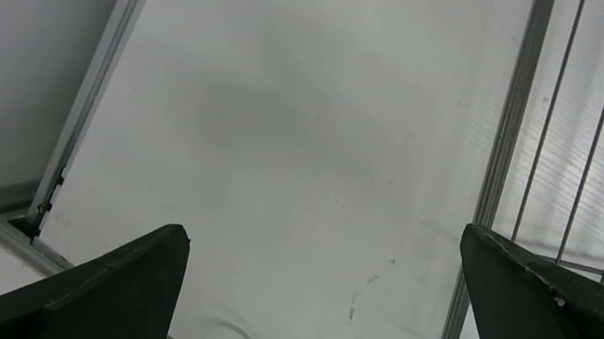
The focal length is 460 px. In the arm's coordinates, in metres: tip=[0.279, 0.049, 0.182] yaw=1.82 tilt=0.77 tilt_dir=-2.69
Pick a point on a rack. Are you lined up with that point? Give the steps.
Rack: at (594, 184)
Spot straight below the gripper: (382, 174)
Offset right in the image ≈ 0.139 m
Offset up in the image ≈ -0.004 m
Image right, in the arm's axes = (cos(yaw), sin(yaw)) = (cos(1.82), sin(1.82)) = (-0.247, 0.969)
Image up, in the arm's axes = (-sin(yaw), cos(yaw)) = (-0.969, -0.247)
Move = offset right × image right + offset up × image up = 0.139 × (-0.247, 0.969) + (-0.004) × (-0.969, -0.247) = (-0.030, 0.136) m
Goal = tip + move = (0.279, 0.049) + (-0.030, 0.136) = (0.249, 0.185) m
Distance to move = √((-0.030)² + 0.136²) = 0.139 m
Lined up (within 0.02 m)? 0.139 ≥ 0.02, so no
